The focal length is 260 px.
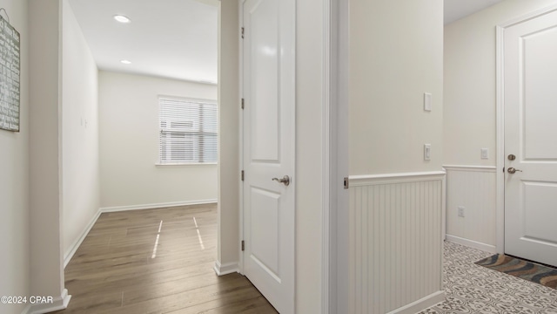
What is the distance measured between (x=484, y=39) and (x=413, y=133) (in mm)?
2242

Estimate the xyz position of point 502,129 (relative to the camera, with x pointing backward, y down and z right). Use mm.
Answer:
(-2746, -295, 2408)

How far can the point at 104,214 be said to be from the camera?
4.46 meters

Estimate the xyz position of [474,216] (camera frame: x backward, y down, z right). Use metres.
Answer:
(-2.94, 0.68, 2.25)

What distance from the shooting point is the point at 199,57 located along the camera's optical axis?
395cm

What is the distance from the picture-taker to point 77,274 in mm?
2262

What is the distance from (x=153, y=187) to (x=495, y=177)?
535 centimetres

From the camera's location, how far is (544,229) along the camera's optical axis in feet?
8.09

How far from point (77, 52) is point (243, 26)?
2.16 metres

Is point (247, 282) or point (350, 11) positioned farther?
point (247, 282)

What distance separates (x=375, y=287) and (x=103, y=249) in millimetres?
2875

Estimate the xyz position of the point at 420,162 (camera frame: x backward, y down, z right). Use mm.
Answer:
(-1719, 38, 957)

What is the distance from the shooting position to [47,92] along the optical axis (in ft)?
5.64

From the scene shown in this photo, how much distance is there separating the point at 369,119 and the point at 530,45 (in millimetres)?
2464

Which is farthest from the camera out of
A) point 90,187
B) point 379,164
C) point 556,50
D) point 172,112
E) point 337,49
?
point 172,112

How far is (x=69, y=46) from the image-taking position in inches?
103

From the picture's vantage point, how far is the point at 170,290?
6.57 feet

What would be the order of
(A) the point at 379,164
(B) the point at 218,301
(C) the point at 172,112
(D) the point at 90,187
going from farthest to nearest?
(C) the point at 172,112 > (D) the point at 90,187 > (B) the point at 218,301 > (A) the point at 379,164

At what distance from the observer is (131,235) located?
3371 millimetres

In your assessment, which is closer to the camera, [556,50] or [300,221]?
[300,221]

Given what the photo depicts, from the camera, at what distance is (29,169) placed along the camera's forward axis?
5.46 ft

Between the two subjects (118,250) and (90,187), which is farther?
(90,187)

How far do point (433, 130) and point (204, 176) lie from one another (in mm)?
4667
